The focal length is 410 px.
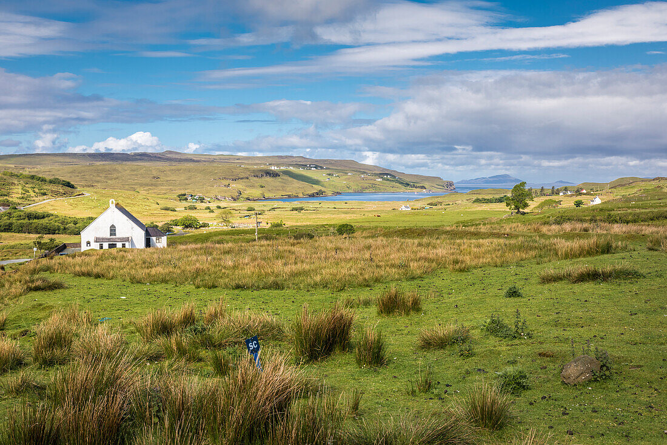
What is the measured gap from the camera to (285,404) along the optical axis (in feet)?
14.6

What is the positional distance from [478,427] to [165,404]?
3.32 metres

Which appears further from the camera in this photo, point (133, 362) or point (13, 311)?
point (13, 311)

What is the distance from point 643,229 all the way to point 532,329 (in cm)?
2258

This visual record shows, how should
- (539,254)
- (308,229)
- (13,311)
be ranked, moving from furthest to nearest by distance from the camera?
1. (308,229)
2. (539,254)
3. (13,311)

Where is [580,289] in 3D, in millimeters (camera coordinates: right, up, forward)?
(6069, -1638, 10016)

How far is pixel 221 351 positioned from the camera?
6762 mm

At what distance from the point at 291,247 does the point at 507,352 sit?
24.2m

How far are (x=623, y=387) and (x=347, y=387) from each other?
3.40 metres

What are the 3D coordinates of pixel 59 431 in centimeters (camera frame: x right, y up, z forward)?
(-255, -195, 379)

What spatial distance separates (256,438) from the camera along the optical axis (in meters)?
3.94

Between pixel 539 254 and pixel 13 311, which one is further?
pixel 539 254

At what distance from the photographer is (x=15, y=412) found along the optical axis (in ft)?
12.6

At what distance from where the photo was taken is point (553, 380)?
5340 millimetres

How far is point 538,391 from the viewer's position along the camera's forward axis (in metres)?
5.14

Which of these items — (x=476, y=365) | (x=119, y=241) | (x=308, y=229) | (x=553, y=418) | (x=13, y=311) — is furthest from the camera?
(x=308, y=229)

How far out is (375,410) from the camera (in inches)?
194

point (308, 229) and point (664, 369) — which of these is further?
point (308, 229)

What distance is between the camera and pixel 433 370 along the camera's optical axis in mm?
6215

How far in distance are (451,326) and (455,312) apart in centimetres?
241

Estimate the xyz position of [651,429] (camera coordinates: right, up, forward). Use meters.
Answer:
(3.09, -2.01, 3.96)

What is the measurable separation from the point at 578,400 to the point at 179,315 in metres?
7.69

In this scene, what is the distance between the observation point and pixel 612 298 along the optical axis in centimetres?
870
